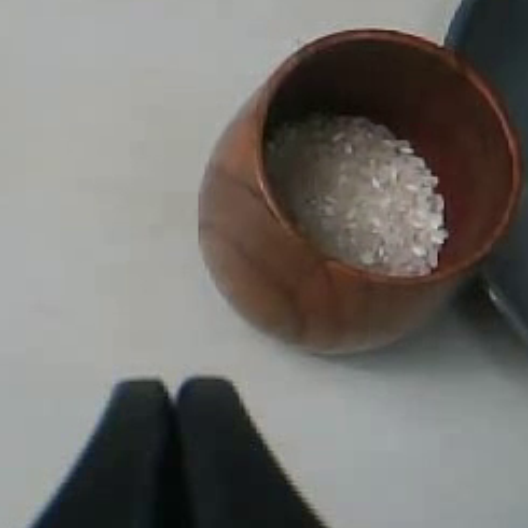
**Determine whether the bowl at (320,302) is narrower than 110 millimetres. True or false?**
true

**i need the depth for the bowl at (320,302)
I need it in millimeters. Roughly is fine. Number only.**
253

